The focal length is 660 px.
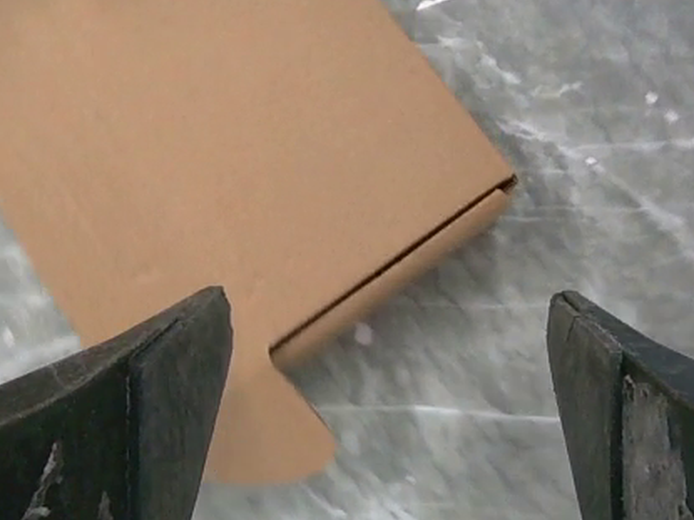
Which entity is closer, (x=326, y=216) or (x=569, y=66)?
(x=326, y=216)

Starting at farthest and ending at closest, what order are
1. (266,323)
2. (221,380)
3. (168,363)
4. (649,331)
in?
(649,331)
(266,323)
(221,380)
(168,363)

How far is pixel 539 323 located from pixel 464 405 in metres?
0.042

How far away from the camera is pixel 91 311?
0.211 m

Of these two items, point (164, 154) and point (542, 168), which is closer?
point (164, 154)

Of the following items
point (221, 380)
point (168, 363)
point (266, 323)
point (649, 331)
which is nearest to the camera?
point (168, 363)

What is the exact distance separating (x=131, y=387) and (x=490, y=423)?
16.8 centimetres

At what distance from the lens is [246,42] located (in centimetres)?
21.1

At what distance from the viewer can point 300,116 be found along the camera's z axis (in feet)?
0.674

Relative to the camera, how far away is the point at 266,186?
20.4 centimetres

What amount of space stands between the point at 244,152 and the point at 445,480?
5.43 inches

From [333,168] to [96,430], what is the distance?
0.407ft

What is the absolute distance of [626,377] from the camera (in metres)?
0.092

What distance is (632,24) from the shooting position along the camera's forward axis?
0.814 ft

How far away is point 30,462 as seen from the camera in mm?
79

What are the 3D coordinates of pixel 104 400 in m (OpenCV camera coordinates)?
(-0.034, 0.020, 0.097)

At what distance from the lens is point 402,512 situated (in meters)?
0.245

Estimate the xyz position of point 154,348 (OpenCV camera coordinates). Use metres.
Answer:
(-0.033, 0.015, 0.118)

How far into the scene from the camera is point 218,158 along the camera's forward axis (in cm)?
20.7

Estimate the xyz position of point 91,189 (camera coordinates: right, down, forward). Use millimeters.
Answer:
(-80, -22, 213)

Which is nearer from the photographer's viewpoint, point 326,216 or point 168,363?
point 168,363

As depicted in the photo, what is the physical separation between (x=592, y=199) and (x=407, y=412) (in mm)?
107

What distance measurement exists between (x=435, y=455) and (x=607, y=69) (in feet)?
0.537
